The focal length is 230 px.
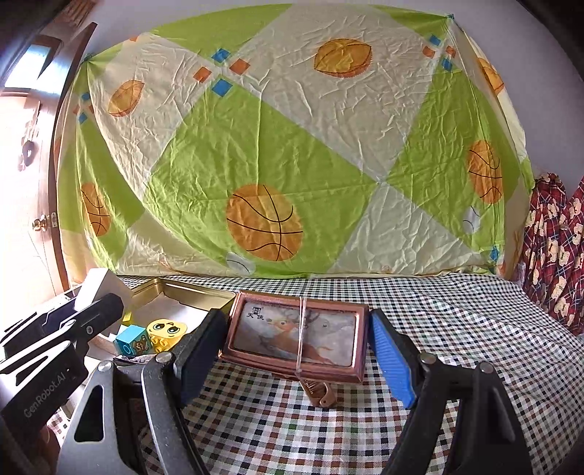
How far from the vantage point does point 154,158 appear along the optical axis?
1.332 ft

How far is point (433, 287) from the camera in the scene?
391 mm

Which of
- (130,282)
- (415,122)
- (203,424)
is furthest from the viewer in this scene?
(130,282)

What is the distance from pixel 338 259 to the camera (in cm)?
45.6

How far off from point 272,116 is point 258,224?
0.220 metres

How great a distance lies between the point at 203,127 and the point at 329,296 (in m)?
0.425

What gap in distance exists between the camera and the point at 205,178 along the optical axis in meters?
0.417

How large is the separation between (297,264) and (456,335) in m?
0.329

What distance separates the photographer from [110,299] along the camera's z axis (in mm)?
108

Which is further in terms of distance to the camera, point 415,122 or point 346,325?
point 415,122

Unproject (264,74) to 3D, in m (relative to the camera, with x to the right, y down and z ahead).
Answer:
(-0.064, -0.370, 0.358)

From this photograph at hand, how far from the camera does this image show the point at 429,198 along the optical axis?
40.6 cm

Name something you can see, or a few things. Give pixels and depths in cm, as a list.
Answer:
- blue cube (130, 341): 20.0 cm
- yellow face block (165, 330): 23.4 cm
- copper-framed picture box (295, 332): 10.4 cm
- brown comb (321, 393): 17.4 cm

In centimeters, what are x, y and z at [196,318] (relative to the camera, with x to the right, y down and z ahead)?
(-15.6, 10.6, 32.4)

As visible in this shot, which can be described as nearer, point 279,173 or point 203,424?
point 203,424

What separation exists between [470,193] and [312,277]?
1.394 ft

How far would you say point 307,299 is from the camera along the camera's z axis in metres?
0.112

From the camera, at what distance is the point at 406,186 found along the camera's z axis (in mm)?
404
